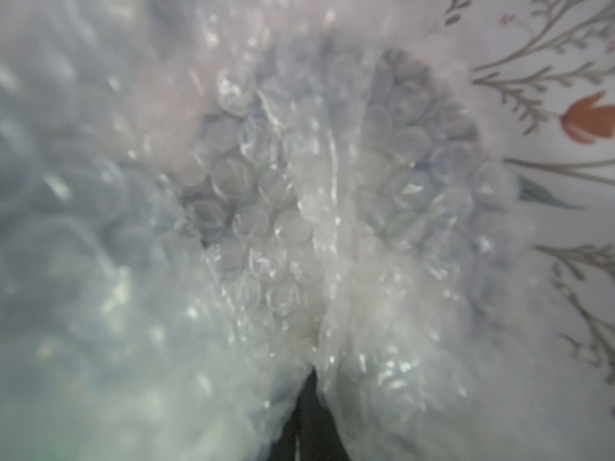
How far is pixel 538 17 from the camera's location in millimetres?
76

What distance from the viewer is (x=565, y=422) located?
6.7 centimetres

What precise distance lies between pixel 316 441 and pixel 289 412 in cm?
1.1

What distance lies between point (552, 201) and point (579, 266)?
16 millimetres

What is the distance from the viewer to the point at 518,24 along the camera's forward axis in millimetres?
78

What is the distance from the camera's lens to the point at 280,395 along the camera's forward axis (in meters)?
0.082

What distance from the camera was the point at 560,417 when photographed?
0.221 ft

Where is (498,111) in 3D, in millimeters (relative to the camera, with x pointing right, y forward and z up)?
(58, 79, 33)

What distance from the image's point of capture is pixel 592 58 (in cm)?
6.9

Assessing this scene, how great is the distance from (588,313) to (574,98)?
5.1 cm

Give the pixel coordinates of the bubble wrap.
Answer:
(271,219)

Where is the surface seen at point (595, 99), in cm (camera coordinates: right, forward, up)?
(7.3, 6.8, 3.1)

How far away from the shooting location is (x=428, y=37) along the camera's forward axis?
9.2 cm

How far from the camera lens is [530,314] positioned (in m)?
0.072

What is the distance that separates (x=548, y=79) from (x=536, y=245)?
43 millimetres
